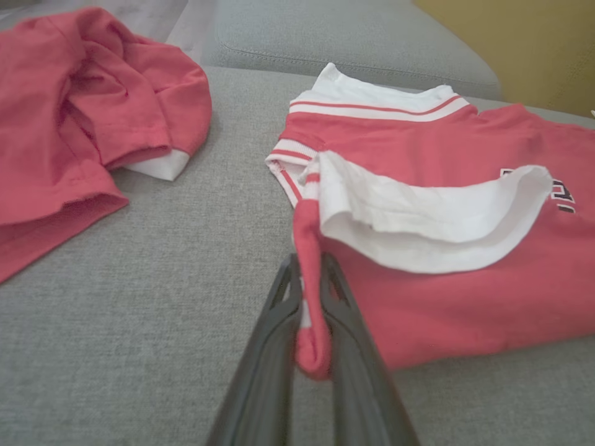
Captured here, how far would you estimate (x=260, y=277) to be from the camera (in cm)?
14.2

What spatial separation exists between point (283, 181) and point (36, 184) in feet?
0.420

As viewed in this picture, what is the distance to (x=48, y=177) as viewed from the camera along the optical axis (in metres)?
0.157

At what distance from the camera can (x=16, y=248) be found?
135 mm

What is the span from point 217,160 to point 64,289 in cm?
10.7

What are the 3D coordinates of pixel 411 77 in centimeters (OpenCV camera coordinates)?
(19.2, -24.5, 51.0)

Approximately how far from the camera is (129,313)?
0.125m

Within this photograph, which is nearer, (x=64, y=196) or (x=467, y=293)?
(x=467, y=293)

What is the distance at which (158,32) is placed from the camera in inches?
54.44

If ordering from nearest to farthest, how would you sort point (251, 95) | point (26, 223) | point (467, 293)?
point (467, 293) < point (26, 223) < point (251, 95)

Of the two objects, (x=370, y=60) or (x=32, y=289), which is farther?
(x=370, y=60)

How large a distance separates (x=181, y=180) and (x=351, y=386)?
154mm

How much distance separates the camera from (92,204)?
0.154m

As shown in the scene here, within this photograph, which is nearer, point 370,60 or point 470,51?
point 370,60

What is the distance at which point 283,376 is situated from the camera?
63 mm

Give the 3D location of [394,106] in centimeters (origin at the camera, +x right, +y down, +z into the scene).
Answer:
(8.1, -9.7, 25.2)

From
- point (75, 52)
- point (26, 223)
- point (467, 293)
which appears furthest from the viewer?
point (75, 52)

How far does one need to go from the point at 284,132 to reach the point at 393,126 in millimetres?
89

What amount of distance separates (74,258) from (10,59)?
12.3 centimetres

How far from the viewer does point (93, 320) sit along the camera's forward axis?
122 millimetres

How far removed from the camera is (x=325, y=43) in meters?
0.494

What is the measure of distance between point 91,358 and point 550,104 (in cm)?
73.9

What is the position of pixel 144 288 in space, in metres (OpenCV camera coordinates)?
(-0.067, 0.029, 0.133)
